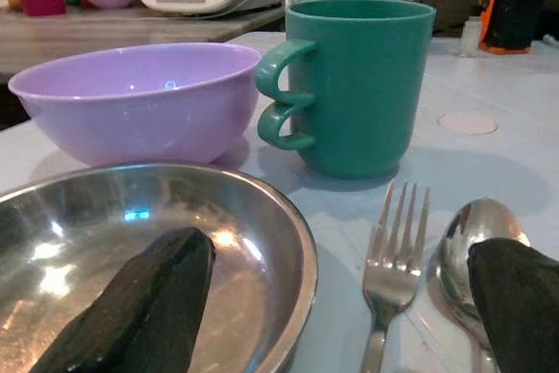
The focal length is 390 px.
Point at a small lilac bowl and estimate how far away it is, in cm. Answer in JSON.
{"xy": [174, 101], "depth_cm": 18.6}
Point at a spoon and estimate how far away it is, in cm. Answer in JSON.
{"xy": [484, 219], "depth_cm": 17.1}
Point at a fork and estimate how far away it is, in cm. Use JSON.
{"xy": [392, 274], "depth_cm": 16.5}
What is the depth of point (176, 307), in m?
0.07
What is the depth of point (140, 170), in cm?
19.4
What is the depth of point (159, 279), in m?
0.07
